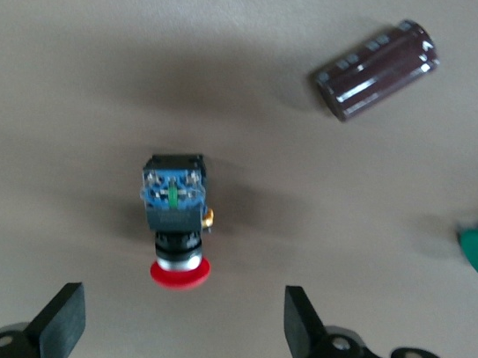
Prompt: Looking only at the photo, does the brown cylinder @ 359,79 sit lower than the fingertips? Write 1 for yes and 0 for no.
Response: 0.

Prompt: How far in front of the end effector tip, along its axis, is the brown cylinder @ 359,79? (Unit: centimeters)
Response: Roughly 1.6 cm ahead of the tips.

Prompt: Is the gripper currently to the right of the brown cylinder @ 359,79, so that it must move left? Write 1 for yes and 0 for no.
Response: 0

